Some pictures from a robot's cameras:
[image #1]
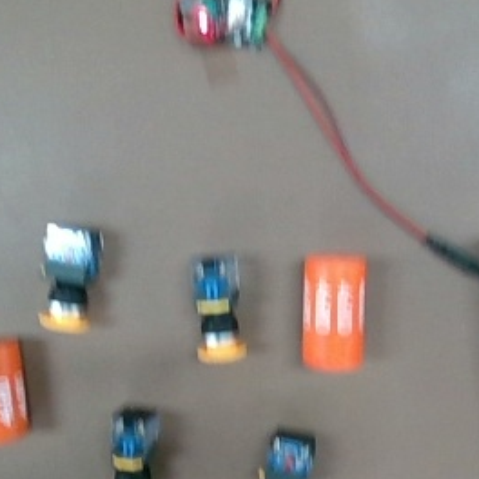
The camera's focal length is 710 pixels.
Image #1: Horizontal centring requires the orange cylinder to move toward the left.
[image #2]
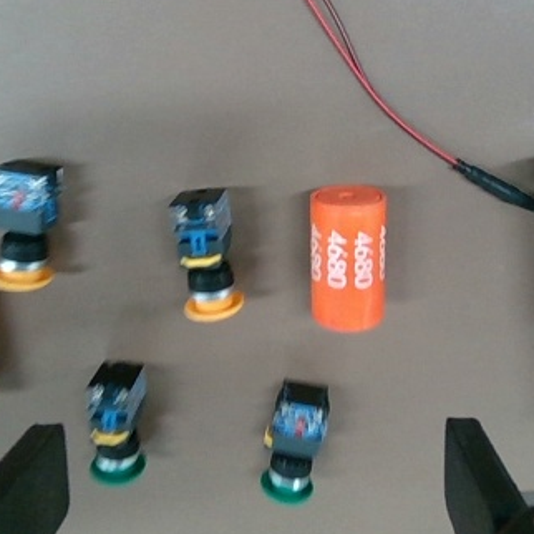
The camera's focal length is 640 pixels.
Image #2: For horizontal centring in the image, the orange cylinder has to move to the left.
